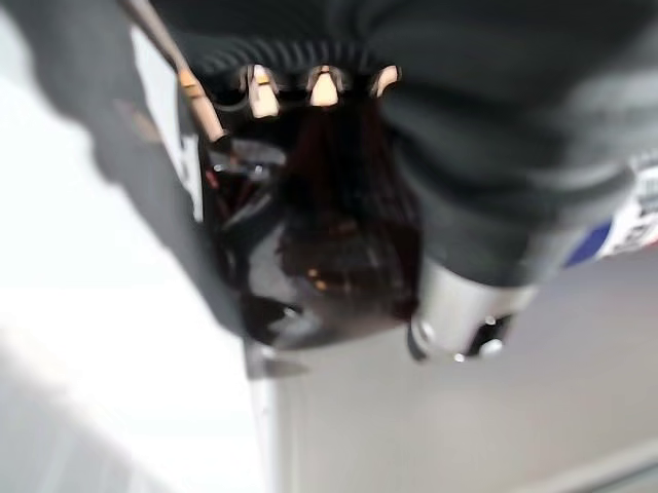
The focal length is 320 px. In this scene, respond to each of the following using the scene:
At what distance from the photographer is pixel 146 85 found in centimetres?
9.5

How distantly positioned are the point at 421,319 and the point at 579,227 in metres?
0.050

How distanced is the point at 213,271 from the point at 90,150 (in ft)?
0.207

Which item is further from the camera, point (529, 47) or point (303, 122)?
point (303, 122)

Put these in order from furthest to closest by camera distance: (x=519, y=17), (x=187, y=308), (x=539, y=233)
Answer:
(x=187, y=308) > (x=539, y=233) > (x=519, y=17)

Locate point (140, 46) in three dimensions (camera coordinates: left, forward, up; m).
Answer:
(0.058, 0.096, 0.065)

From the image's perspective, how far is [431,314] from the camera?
0.311 feet

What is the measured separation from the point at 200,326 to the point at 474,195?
95 millimetres

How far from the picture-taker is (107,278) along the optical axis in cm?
7.0

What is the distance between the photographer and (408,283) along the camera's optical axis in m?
0.111

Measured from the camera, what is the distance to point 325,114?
11.6 centimetres

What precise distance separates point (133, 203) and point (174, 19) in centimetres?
4.2

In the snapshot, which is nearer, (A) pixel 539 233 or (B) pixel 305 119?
(A) pixel 539 233

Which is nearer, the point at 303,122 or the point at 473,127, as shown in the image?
the point at 473,127

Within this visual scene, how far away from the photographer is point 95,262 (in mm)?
67

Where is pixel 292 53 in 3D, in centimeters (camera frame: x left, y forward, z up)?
(1.0, 7.4, 4.9)

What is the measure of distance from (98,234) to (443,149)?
73 millimetres

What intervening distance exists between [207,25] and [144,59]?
1.88 inches

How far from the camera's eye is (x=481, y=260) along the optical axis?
7.4 centimetres

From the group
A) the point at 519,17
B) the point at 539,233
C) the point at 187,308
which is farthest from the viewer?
the point at 187,308

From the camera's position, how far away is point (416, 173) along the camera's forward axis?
6.8cm

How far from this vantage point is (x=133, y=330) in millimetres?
77

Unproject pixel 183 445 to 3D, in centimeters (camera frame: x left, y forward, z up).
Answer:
(4.4, 9.4, -5.2)
